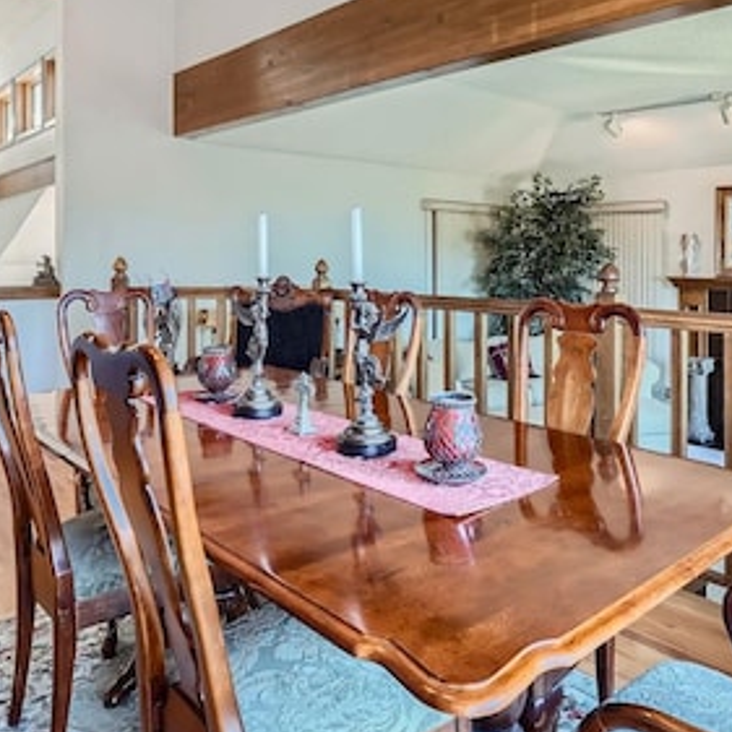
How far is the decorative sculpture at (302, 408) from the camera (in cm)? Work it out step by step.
Endpoints: (304, 371), (302, 437)
Actual size ≈ 16.6 cm
Size in the image = √((304 - 302)² + (437 - 371)²) = 66 px
Focal length ≈ 760 px
Depth = focal length × actual size / size in the image = 760 × 16.6 / 66 = 191.2 cm
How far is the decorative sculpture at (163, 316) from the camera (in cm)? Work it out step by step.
Endpoints: (165, 279), (172, 361)
Actual size ≈ 25.6 cm
Size in the image = √((172 - 165)² + (361 - 279)²) = 82 px
Depth = focal length × actual size / size in the image = 760 × 25.6 / 82 = 237.3 cm
